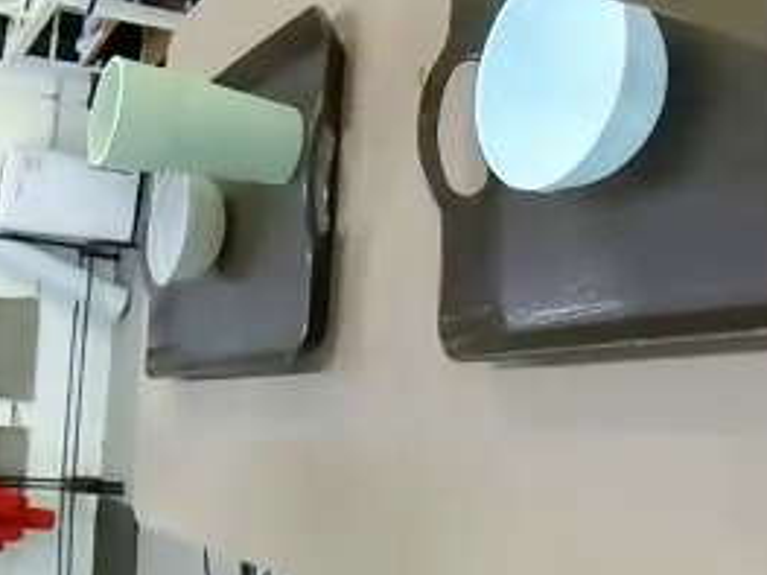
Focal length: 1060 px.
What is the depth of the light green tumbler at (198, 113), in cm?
83.6
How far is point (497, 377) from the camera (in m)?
0.588
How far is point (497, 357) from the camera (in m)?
0.555
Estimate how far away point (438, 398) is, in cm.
64.4
